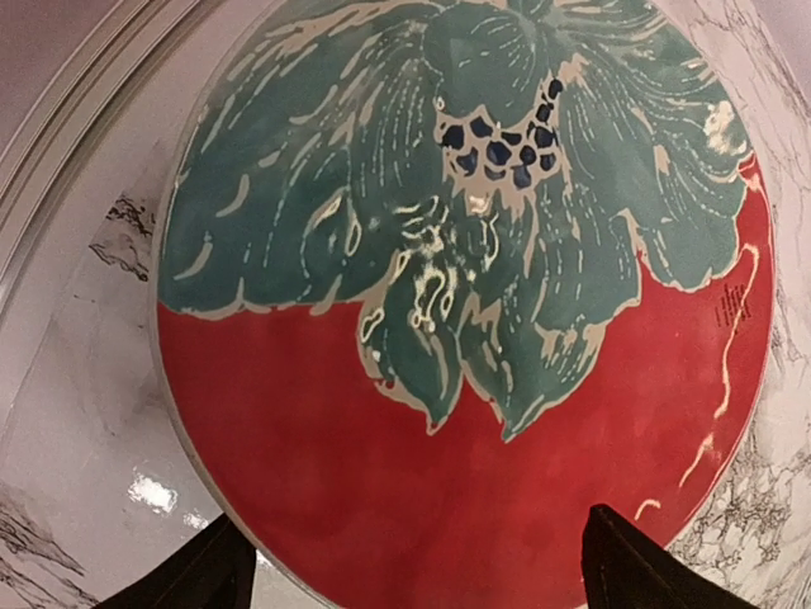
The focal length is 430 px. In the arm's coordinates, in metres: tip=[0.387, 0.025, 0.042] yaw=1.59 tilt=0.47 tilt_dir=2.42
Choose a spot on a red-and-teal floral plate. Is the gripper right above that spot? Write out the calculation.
Red-and-teal floral plate: at (469, 316)
Spot straight below the gripper: (409, 522)
Gap right in the picture ~ 0.021 m
Gap up in the picture ~ 0.051 m
Picture right, in the arm's axes = (cos(yaw), sin(yaw)) = (cos(1.59), sin(1.59)) = (-0.019, 1.000)
Picture up, in the arm's axes = (-sin(yaw), cos(yaw)) = (-1.000, -0.019)
Move = gap right * picture right + gap up * picture up = 0.021 * (-0.019, 1.000) + 0.051 * (-1.000, -0.019) = (-0.051, 0.020) m
Target = tip + move = (0.387, 0.025) + (-0.051, 0.020) = (0.336, 0.045) m
Length of the move = sqrt((-0.051)**2 + 0.020**2) = 0.055 m
Lined up (within 0.02 m)? 0.055 >= 0.02, so no
